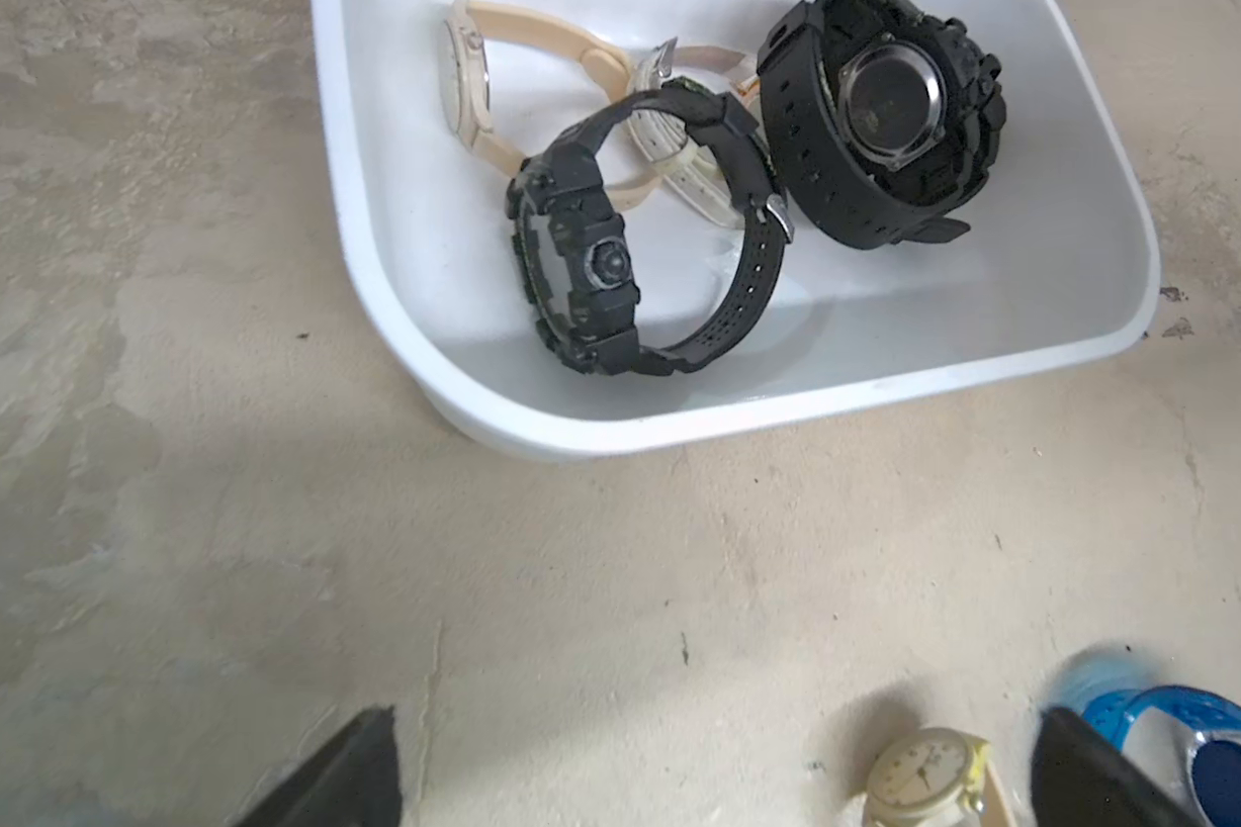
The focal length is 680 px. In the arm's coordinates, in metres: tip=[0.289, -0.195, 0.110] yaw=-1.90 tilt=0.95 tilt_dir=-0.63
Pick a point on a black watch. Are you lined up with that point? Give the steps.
Black watch: at (566, 237)
Where the gripper would land if it went straight down: (583, 712)
Gap right in the picture ~ -0.023 m
Gap up in the picture ~ 0.095 m
Picture right, in the arm's axes = (cos(yaw), sin(yaw)) = (cos(-1.90), sin(-1.90)) = (-0.323, -0.946)
Picture up, in the arm's axes = (-sin(yaw), cos(yaw)) = (0.946, -0.323)
Move = gap right * picture right + gap up * picture up = -0.023 * (-0.323, -0.946) + 0.095 * (0.946, -0.323) = (0.097, -0.009) m
Goal = tip + move = (0.289, -0.195) + (0.097, -0.009) = (0.386, -0.204) m
Length of the move = sqrt(0.097**2 + (-0.009)**2) = 0.097 m
Lined up (within 0.02 m)? 0.097 >= 0.02, so no
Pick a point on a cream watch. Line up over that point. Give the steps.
Cream watch: at (931, 785)
Where the gripper would land if it went straight down: (583, 712)
Gap right in the picture ~ 0.088 m
Gap up in the picture ~ -0.017 m
Picture right, in the arm's axes = (cos(yaw), sin(yaw)) = (cos(-1.90), sin(-1.90)) = (-0.323, -0.946)
Picture up, in the arm's axes = (-sin(yaw), cos(yaw)) = (0.946, -0.323)
Move = gap right * picture right + gap up * picture up = 0.088 * (-0.323, -0.946) + (-0.017) * (0.946, -0.323) = (-0.045, -0.078) m
Goal = tip + move = (0.289, -0.195) + (-0.045, -0.078) = (0.244, -0.273) m
Length of the move = sqrt((-0.045)**2 + (-0.078)**2) = 0.090 m
Lined up before the move (within 0.02 m)? 0.090 >= 0.02, so no
